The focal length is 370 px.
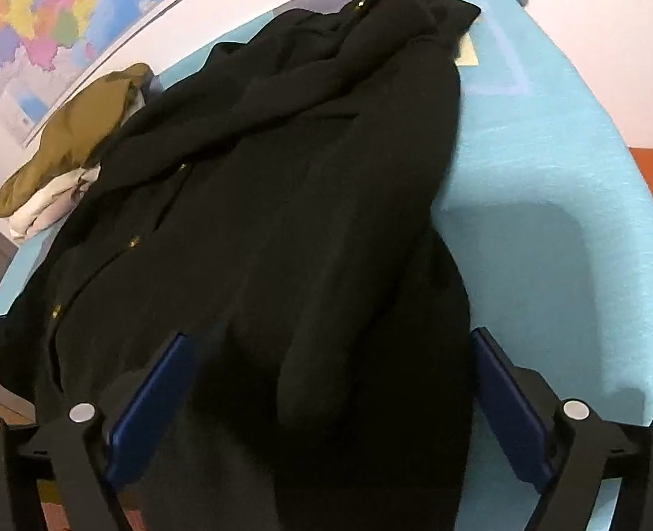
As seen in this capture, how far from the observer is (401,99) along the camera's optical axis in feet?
0.575

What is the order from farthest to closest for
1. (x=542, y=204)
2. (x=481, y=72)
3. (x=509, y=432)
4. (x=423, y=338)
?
(x=481, y=72) → (x=542, y=204) → (x=423, y=338) → (x=509, y=432)

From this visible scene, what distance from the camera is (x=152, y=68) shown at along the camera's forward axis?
54.4 centimetres

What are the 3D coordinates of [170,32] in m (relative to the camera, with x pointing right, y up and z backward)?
(-0.260, 0.377, -0.484)

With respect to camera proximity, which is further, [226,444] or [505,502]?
[226,444]

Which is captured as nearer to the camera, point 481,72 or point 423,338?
point 423,338

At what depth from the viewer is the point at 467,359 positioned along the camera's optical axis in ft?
0.350

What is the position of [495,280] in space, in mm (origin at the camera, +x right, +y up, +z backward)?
(63, -6, -129)

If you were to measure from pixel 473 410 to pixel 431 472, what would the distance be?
0.027 meters

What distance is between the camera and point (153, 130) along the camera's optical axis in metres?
0.300

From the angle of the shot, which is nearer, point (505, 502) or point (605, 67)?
point (505, 502)

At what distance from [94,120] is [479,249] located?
20.97 inches

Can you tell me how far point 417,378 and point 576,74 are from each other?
0.625 feet

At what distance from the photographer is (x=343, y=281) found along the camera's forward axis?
0.121 metres

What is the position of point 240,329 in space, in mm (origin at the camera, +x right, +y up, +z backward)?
(-33, -25, -139)

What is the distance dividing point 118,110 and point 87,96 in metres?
0.086

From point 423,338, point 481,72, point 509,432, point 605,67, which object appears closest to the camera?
point 509,432

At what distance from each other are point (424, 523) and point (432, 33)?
25.3 cm

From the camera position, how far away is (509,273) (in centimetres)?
12.7

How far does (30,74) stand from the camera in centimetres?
55.9

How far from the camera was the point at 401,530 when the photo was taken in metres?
0.082

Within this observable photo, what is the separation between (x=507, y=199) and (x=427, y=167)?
0.125 ft

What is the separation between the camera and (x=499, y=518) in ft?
0.273
